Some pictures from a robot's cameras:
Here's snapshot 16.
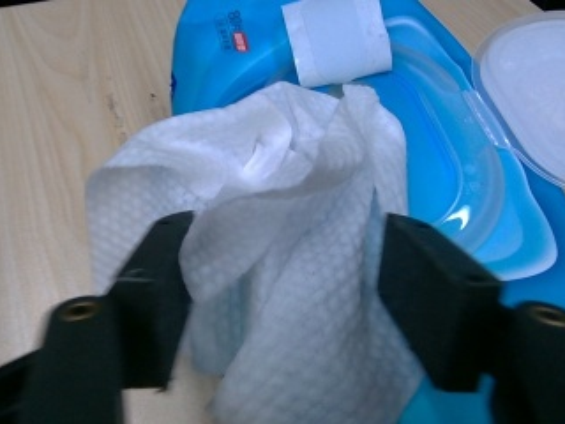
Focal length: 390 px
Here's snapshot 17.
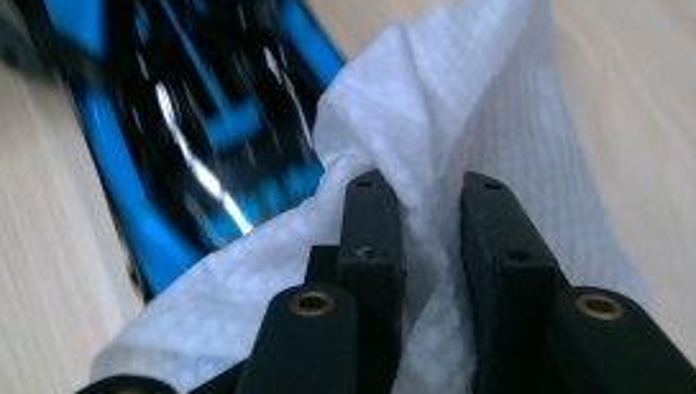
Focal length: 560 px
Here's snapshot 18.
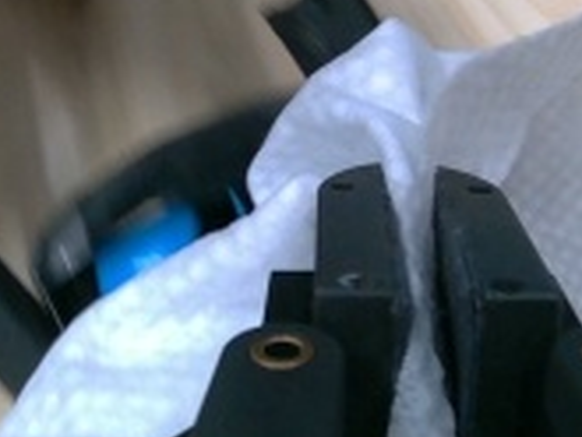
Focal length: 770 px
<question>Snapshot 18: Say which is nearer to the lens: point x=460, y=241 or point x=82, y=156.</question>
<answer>Point x=460, y=241 is closest.</answer>
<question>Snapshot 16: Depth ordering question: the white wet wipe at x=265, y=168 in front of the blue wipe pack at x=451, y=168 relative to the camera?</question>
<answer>Yep</answer>
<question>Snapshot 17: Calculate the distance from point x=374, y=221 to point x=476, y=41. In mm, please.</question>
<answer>~62 millimetres</answer>
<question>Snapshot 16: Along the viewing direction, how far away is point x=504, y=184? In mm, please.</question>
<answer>Roughly 133 millimetres.</answer>
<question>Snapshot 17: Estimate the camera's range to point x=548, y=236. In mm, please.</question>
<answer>About 115 millimetres from the camera.</answer>
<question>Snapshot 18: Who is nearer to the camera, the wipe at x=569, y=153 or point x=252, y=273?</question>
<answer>It's point x=252, y=273.</answer>
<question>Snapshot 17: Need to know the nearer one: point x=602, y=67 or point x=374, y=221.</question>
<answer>Point x=374, y=221 is closer.</answer>
